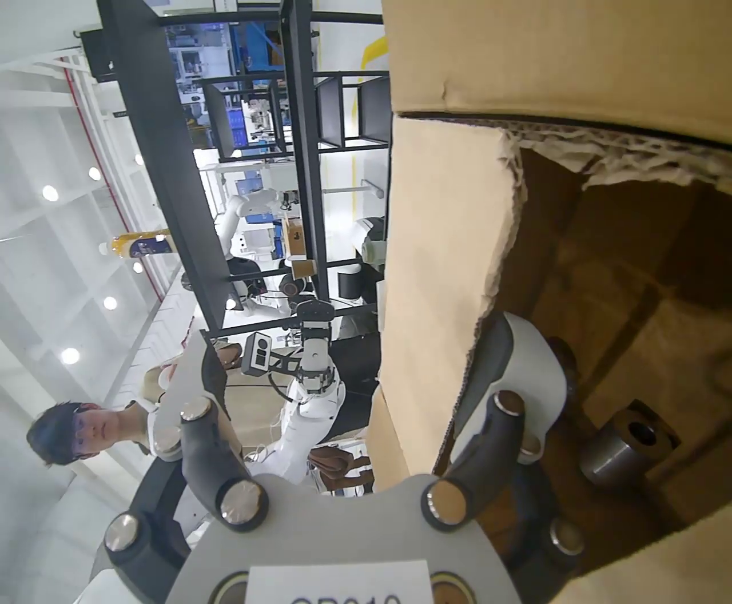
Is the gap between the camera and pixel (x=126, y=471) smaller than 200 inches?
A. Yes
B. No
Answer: A
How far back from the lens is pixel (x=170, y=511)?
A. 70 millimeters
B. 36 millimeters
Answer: A
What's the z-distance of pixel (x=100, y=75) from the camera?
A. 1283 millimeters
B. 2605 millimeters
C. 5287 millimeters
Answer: B
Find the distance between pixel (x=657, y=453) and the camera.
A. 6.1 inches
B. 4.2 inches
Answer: A
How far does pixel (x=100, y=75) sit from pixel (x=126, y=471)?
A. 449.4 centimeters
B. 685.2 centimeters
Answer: A
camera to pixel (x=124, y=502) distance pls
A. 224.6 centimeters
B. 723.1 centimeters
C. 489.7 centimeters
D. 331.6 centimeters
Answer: D
